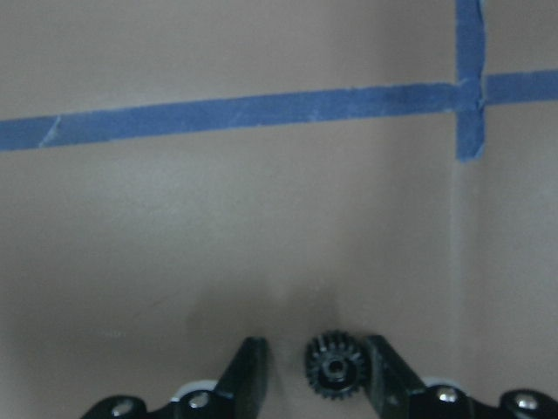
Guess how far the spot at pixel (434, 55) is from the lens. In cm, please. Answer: 13.3 cm
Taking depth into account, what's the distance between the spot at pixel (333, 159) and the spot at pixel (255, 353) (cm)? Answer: 7.4 cm
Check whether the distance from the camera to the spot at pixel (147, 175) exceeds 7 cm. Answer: yes
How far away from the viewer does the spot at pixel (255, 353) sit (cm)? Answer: 14.3 cm
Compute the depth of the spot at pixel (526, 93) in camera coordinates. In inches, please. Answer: 5.3 in
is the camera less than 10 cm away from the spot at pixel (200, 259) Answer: no
